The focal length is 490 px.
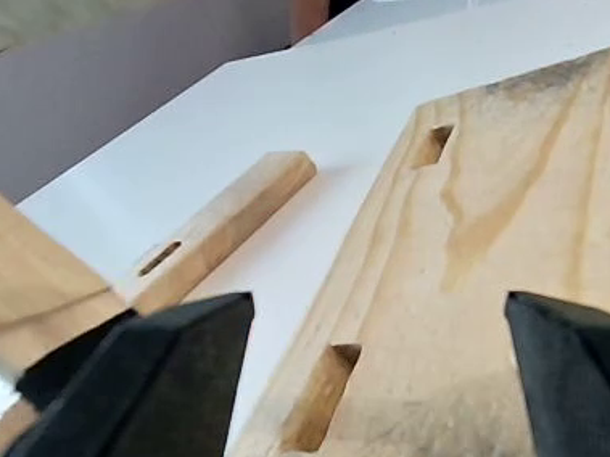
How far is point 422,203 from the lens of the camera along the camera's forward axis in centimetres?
18.5

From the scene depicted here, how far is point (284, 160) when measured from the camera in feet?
1.06

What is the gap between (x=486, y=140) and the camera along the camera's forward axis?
19.8 cm

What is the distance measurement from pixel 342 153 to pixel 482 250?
19.7cm

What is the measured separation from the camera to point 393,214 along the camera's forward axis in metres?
0.19

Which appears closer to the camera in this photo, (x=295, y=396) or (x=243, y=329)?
(x=243, y=329)

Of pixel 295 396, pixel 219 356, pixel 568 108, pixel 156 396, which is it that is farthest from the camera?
pixel 568 108

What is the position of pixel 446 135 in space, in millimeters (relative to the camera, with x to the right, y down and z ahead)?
(65, -42, 226)

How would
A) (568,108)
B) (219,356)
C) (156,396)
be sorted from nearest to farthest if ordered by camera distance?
(156,396)
(219,356)
(568,108)

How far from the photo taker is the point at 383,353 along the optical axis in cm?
13.3

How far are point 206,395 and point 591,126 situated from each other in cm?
16.1

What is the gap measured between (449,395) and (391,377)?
0.02 metres

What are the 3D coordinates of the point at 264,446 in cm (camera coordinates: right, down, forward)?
(-1.1, 5.8, 12.7)

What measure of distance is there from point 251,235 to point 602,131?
194 millimetres

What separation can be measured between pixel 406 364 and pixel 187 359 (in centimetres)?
7.0

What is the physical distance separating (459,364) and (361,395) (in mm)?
28

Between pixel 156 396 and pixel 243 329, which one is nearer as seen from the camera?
pixel 156 396

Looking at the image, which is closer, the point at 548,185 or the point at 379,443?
the point at 379,443

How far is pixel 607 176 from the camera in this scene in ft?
0.48

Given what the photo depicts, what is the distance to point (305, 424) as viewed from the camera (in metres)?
0.13

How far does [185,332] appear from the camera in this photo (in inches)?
2.96

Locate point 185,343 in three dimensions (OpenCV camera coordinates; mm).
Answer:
(-18, 17, 74)

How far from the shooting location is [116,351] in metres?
0.07
